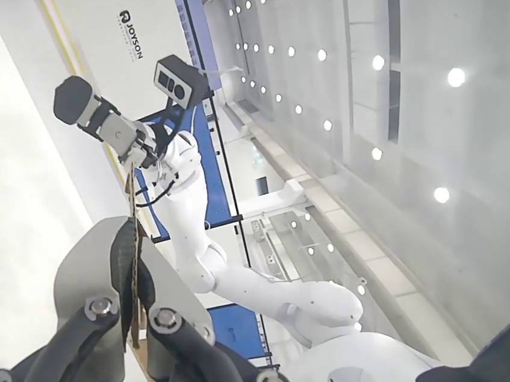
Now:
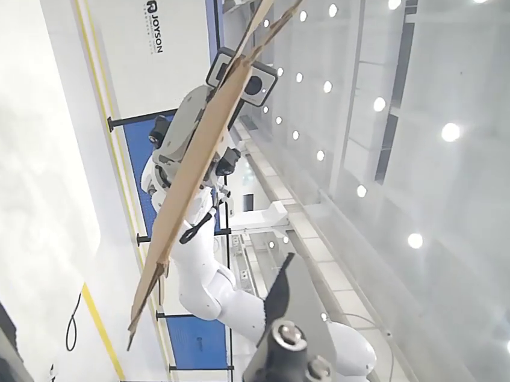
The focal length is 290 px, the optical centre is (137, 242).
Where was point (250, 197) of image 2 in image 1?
[263, 180]
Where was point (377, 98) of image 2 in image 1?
[375, 57]
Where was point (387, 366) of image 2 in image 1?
[436, 329]
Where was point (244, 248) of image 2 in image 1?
[266, 233]
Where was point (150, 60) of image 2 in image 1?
[132, 66]
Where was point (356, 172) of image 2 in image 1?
[368, 136]
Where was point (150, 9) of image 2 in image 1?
[124, 19]
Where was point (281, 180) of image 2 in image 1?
[291, 157]
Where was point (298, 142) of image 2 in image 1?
[302, 116]
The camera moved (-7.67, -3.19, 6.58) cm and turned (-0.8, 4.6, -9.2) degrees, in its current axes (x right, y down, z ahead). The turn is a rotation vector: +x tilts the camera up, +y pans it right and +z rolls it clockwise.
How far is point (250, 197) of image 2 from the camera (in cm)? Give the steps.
Match in image 1: (263, 180)
Lens distortion: small
Corrected for the turn = (263, 180) rotated by (0.8, -4.6, 9.2) degrees = (245, 196)
Disparity in x = 245 - 250 = -5 px, too small to triangulate
Depth ~ 608.5 cm
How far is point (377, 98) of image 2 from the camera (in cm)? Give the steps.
Match in image 1: (375, 57)
Lens distortion: too large to triangulate
Depth ~ 388.7 cm
